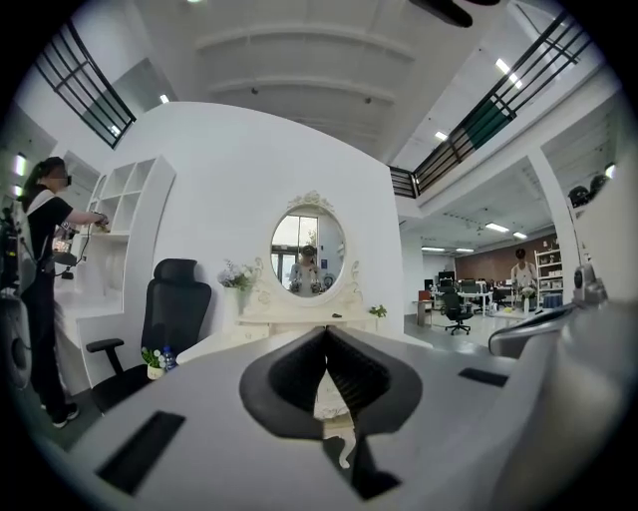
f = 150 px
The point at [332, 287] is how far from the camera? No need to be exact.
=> I'd say 34 in.
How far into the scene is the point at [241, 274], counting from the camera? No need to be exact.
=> 28 in or so.
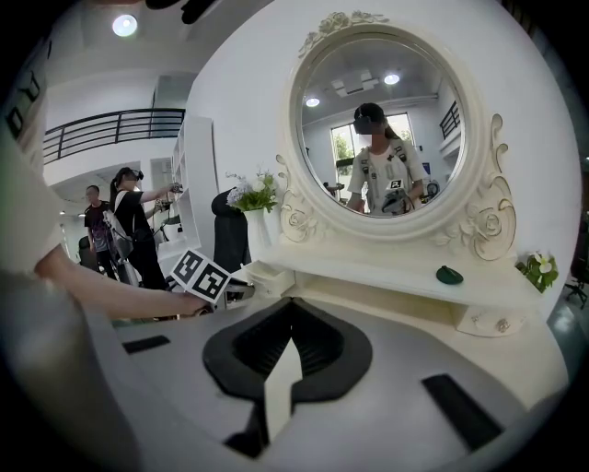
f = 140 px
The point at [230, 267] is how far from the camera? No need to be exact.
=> I'd say 31 in.
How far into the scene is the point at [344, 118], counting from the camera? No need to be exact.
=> 12 in or so.
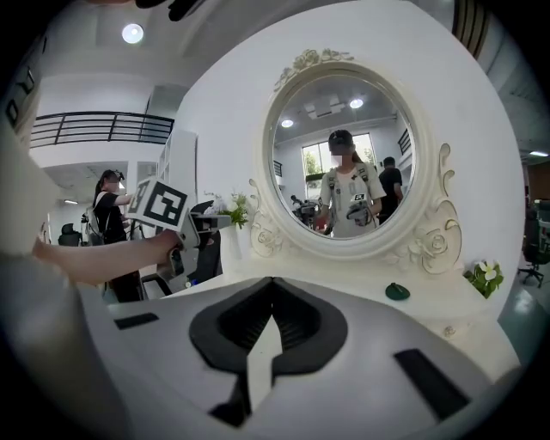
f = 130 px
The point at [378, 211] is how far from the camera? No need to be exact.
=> I'd say 11 in.
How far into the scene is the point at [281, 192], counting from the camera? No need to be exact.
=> 17 in or so.
